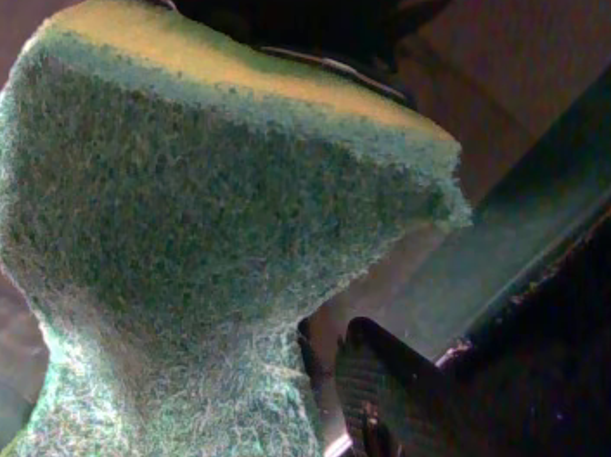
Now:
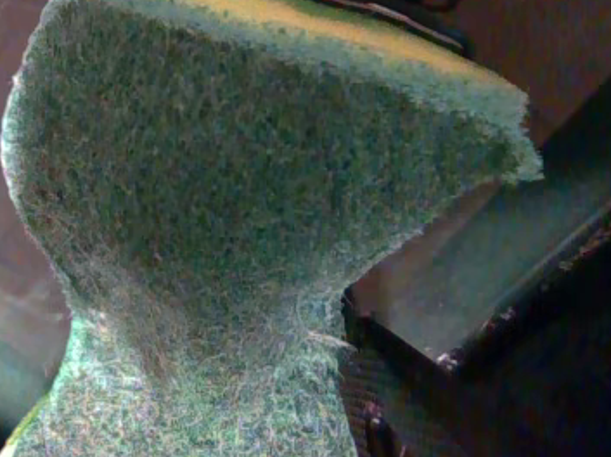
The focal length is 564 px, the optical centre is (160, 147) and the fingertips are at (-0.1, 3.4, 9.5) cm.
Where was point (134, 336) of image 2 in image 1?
[105, 372]
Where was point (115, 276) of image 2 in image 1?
[86, 314]
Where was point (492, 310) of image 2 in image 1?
[452, 341]
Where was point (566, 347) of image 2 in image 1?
[519, 378]
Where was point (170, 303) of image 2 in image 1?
[133, 343]
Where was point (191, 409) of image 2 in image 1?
[157, 446]
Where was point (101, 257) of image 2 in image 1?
[73, 296]
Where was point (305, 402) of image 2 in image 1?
[268, 433]
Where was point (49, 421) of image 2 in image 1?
[25, 454]
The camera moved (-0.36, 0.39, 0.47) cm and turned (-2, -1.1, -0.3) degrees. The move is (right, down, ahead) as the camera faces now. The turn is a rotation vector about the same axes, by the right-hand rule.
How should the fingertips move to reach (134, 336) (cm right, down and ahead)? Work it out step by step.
Match in image 1: (105, 372)
Lens distortion: small
Corrected for the turn = (105, 372) rotated by (2, 1.1, 0.3) degrees = (115, 349)
Disparity in x = 115 - 134 = -19 px
Pixels from centre = 115 - 160 = -45 px
Depth = (focal length · move right - pixels from centre · move ahead) / disparity = (564 · (-0.36) - (-45) · 0.47) / (-19) = (-203.04 - (-21.15)) / (-19) = -181.89 / (-19) = 9.6 cm
Right of the camera = (x - centre x) · depth / focal length = (134 - 160) · 9.6 / 564 = -0.4 cm
Down from the camera = (y - centre y) · depth / focal length = (336 - 147) · 9.6 / 564 = 3.2 cm
From the fingertips = (right, down, depth) - fingertips = (-0.4, 3.2, 9.6) - (-0.1, 3.4, 9.5) = (-0.3, -0.2, 0.1) cm
Between the fingers? yes
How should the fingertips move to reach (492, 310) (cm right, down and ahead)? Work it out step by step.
Match in image 1: (452, 341)
Lens distortion: small
Corrected for the turn = (452, 341) rotated by (2, 1.1, 0.3) degrees = (461, 323)
Disparity in x = 461 - 492 = -31 px
Pixels from centre = 461 - 160 = 301 px
Depth = (focal length · move right - pixels from centre · move ahead) / disparity = (564 · (-0.36) - 301 · 0.47) / (-31) = (-203.04 - 141.47) / (-31) = -344.51 / (-31) = 11.1 cm
Right of the camera = (x - centre x) · depth / focal length = (492 - 160) · 11.1 / 564 = 6.5 cm
Down from the camera = (y - centre y) · depth / focal length = (310 - 147) · 11.1 / 564 = 3.2 cm
From the fingertips = (right, down, depth) - fingertips = (6.5, 3.2, 11.1) - (-0.1, 3.4, 9.5) = (6.6, -0.2, 1.6) cm
Between the fingers? no
